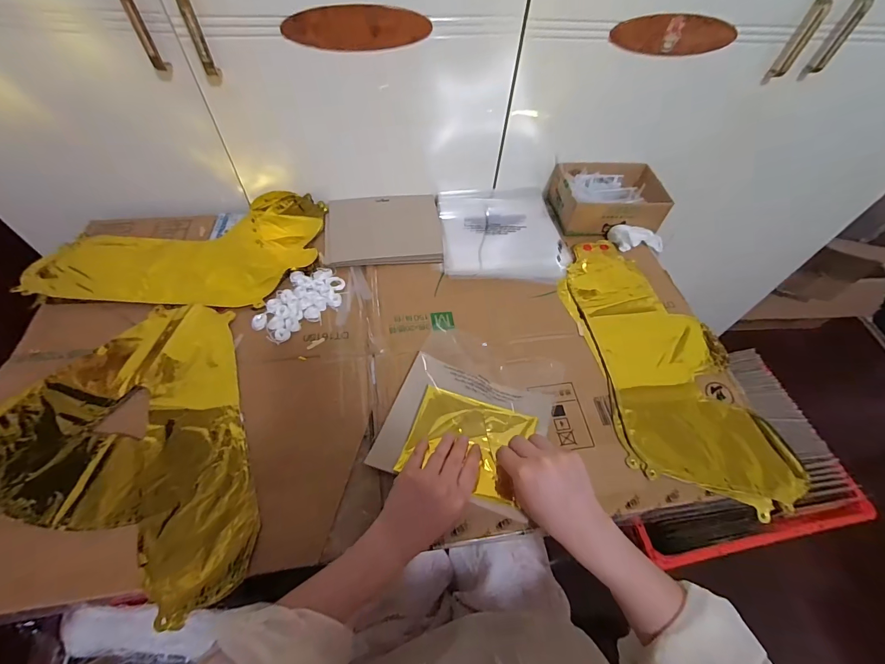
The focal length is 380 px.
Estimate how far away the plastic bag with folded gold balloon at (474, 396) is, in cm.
48.8
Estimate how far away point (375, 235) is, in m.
0.644
